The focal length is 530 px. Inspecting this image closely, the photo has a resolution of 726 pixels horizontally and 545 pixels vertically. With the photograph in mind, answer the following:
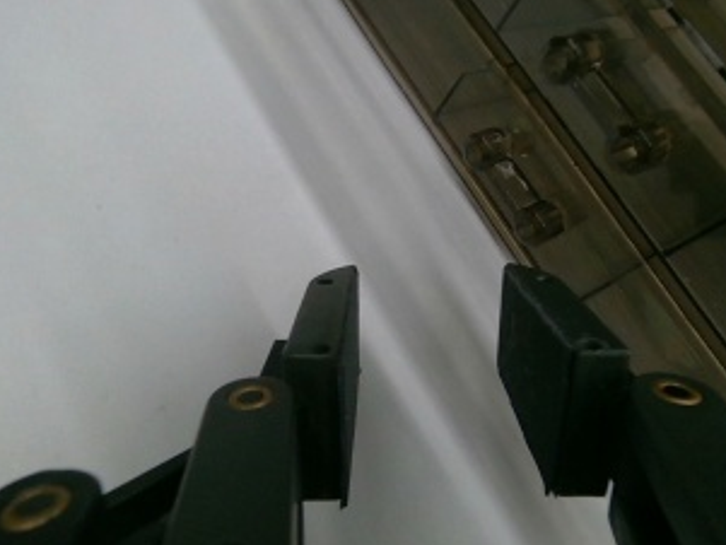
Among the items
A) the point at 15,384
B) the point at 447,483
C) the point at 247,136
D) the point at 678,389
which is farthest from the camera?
the point at 247,136

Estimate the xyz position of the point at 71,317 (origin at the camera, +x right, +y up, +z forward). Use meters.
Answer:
(-0.059, -0.009, 0.108)

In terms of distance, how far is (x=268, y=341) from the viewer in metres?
0.120

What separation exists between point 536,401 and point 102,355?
0.084 m

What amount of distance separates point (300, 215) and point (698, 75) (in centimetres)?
9.4

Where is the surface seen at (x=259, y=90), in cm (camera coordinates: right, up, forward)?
(-2.9, 5.2, 15.0)

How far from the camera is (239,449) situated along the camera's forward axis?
0.058 meters

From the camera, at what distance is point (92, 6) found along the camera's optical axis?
14.1 centimetres

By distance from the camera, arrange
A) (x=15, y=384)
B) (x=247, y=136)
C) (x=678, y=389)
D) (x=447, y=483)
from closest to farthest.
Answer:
(x=678, y=389) → (x=15, y=384) → (x=447, y=483) → (x=247, y=136)

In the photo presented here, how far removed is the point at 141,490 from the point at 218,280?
0.065 m

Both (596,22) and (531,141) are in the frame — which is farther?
(531,141)

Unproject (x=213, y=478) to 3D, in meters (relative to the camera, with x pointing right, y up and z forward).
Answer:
(-0.015, -0.021, 0.054)

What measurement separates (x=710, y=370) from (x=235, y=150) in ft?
0.426

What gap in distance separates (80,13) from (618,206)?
14.6 cm

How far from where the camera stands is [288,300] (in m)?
0.126

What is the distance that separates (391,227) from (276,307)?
4.2cm

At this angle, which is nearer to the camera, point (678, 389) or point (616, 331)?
point (678, 389)

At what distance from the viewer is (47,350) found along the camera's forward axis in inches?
4.08

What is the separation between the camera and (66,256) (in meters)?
0.112

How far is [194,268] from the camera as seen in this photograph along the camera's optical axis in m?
0.121

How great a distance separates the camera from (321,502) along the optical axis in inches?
4.33

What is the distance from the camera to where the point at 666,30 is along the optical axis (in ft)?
0.339
